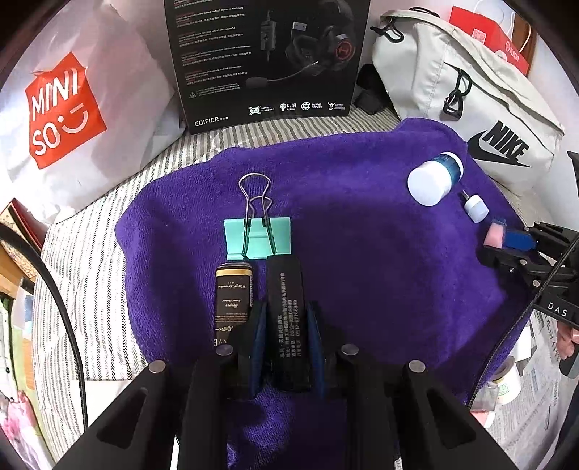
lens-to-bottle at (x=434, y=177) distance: 0.15 metres.
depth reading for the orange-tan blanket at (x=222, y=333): Not in the image.
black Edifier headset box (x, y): (x=268, y=62)
